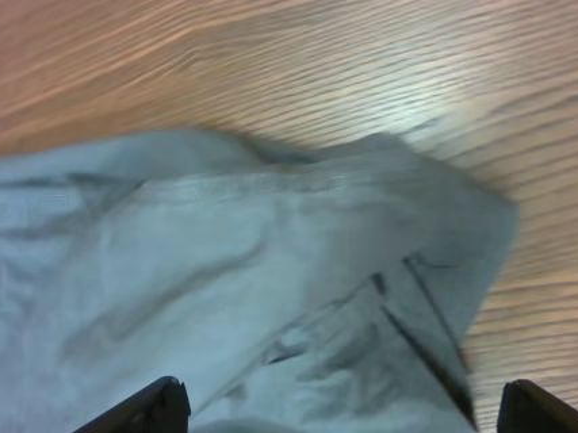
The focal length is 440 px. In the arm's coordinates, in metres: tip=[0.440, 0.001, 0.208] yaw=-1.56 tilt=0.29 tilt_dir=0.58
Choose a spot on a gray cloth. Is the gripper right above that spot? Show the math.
Gray cloth: pixel (270, 271)
Where the gripper would land: (393, 235)
Gap right in the picture ≈ -0.046 m
Gap up in the picture ≈ 0.004 m
Picture right, in the arm's axes = (cos(yaw), sin(yaw)) = (cos(-1.56), sin(-1.56)) = (0.011, -1.000)
Picture up, in the arm's axes = (-sin(yaw), cos(yaw)) = (1.000, 0.011)
Move = gap right × picture right + gap up × picture up = -0.046 × (0.011, -1.000) + 0.004 × (1.000, 0.011) = (0.003, 0.046) m
Goal = tip + move = (0.440, 0.001) + (0.003, 0.046) = (0.443, 0.047) m
Distance to move = √(0.003² + 0.046²) = 0.046 m
Lined up (within 0.02 m)? 0.046 ≥ 0.02, so no
